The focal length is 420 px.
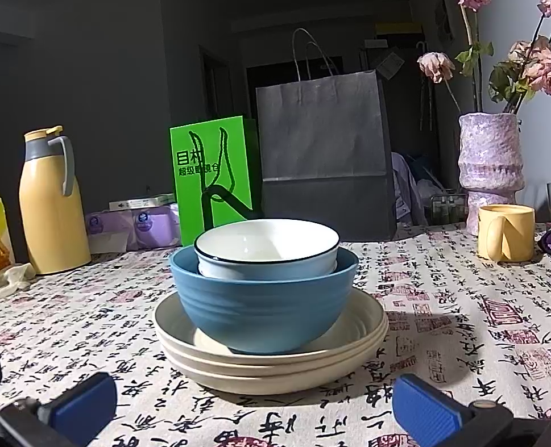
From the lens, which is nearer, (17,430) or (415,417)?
(17,430)

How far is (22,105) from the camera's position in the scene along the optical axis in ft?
10.419

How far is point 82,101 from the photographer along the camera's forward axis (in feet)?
10.339

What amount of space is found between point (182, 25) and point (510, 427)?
383.9cm

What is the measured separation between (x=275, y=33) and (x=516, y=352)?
475.6cm

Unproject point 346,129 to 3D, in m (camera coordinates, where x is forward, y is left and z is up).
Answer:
(0.797, -0.136, 0.182)

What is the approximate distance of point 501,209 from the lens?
64.6 cm

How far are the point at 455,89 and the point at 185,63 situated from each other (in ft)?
7.240

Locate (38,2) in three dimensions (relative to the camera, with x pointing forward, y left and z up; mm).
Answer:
(3004, 2074, 2082)

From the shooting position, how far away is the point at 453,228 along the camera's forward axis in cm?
86.7

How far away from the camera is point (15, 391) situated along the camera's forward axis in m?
0.314

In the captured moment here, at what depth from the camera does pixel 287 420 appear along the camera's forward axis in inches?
10.00

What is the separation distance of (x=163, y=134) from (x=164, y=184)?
15.72 inches

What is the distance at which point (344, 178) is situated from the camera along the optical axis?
2.652 feet

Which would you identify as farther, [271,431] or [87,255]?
[87,255]

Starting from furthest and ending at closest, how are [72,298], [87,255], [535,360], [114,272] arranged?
[87,255] → [114,272] → [72,298] → [535,360]

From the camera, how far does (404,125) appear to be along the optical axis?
130.91 inches

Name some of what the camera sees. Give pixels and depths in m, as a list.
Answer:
- ribbed blue bowl [262,305]: 0.273 m
- white black-rimmed bowl [266,245]: 0.393 m
- stacked cream plates [272,359]: 0.268 m
